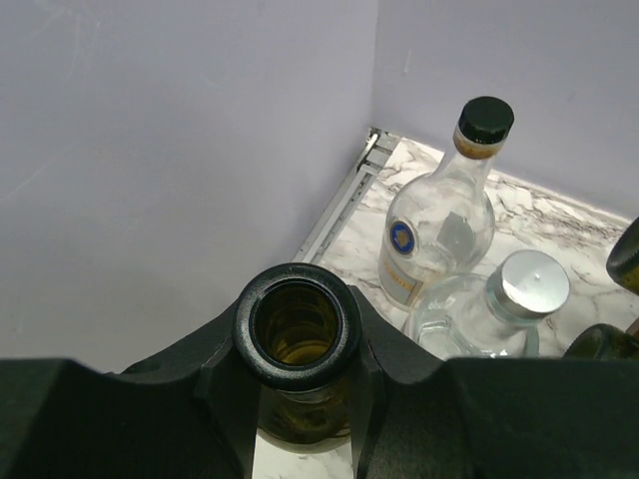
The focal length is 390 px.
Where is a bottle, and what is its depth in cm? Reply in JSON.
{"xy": [440, 219], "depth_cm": 29.2}
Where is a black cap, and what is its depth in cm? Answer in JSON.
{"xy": [486, 119], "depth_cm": 21.7}
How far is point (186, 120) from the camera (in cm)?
22.4
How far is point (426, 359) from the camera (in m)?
0.076
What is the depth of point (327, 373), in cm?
9.0
